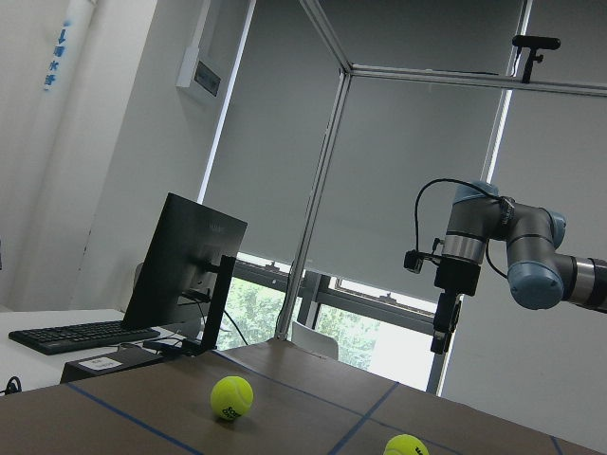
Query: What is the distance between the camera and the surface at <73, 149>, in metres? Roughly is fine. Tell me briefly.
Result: That's 2.3 m.
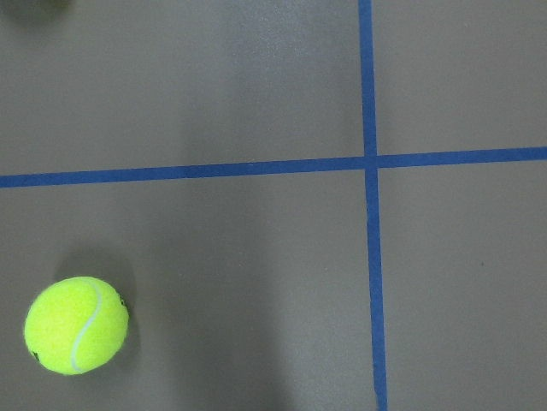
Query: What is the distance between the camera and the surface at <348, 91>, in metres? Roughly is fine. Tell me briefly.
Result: That's 0.3 m.
